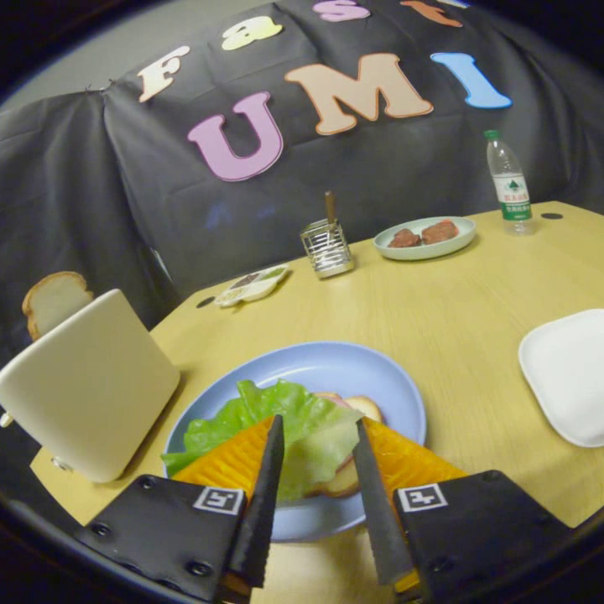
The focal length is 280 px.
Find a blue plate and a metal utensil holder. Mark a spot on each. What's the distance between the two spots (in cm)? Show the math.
Blue plate: pixel (382, 378), depth: about 21.0 cm
Metal utensil holder: pixel (326, 247), depth: about 51.5 cm
Offset across the image: about 20.7 cm
Depth offset = 51.5 - 21.0 = 30.5 cm
Straight-line distance = sqrt(offset across the image^2 + depth offset^2) = sqrt(20.7^2 + 30.5^2) = 36.9 cm
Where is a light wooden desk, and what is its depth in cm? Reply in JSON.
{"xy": [450, 319], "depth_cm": 28.4}
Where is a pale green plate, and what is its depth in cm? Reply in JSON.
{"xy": [424, 237], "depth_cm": 49.9}
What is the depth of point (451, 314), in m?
0.291
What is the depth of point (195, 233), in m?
0.870
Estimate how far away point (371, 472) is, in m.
0.091
